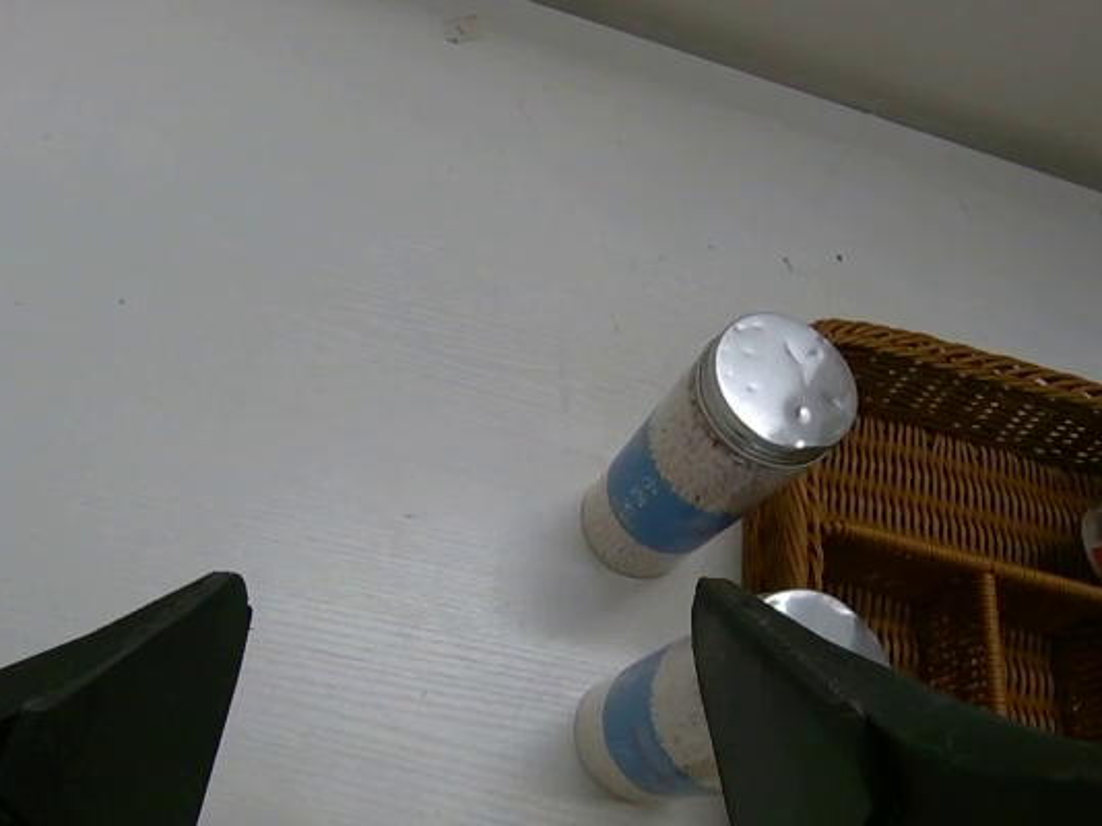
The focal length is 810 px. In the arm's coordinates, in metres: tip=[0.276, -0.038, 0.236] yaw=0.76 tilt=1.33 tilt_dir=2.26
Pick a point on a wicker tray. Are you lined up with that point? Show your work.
Wicker tray: pixel (937, 517)
Spot straight below the gripper: (352, 759)
Offset right in the image: about 0.318 m
Offset up in the image: about 0.141 m
Image right, in the arm's axes = (cos(yaw), sin(yaw)) = (cos(0.76), sin(0.76)) = (0.725, 0.689)
Image up, in the arm's axes = (-sin(yaw), cos(yaw)) = (-0.689, 0.725)
Move = offset right * image right + offset up * image up = 0.318 * (0.725, 0.689) + 0.141 * (-0.689, 0.725) = (0.133, 0.321) m
Goal = tip + move = (0.276, -0.038) + (0.133, 0.321) = (0.409, 0.283) m
Distance to move = sqrt(0.133^2 + 0.321^2) = 0.347 m
Lined up (within 0.02 m)? 0.347 >= 0.02, so no
